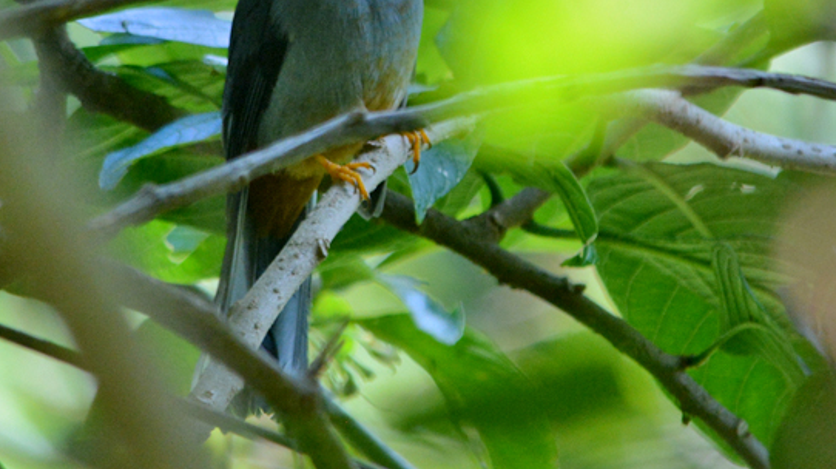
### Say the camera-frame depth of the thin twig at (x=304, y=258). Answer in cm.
The camera is separated from the thin twig at (x=304, y=258) by 48.6 centimeters.

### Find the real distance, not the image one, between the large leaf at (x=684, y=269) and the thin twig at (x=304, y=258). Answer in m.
The large leaf at (x=684, y=269) and the thin twig at (x=304, y=258) sit about 0.189 meters from each other.

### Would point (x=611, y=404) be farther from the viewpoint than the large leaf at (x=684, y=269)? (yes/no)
no

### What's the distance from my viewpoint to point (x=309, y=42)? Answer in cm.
The estimated depth of point (x=309, y=42) from the camera is 76.9 centimeters.

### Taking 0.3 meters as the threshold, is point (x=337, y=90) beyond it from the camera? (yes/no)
yes

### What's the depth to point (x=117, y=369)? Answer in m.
The distance from the camera to point (x=117, y=369) is 0.239 meters.

